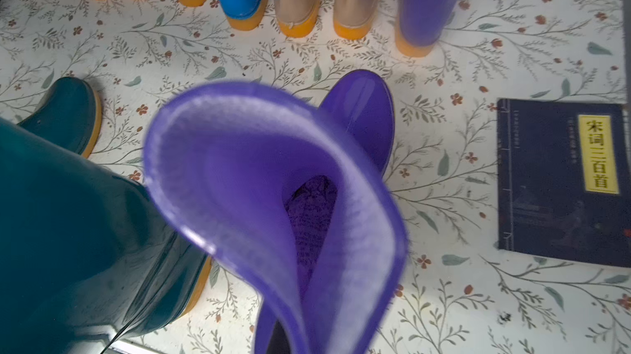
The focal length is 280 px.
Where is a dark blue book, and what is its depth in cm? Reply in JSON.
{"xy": [567, 204], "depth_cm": 32.0}
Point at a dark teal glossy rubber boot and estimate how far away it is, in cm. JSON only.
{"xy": [57, 266], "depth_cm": 14.6}
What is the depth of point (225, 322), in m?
0.332
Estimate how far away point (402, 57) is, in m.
0.403
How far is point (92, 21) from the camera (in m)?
0.466
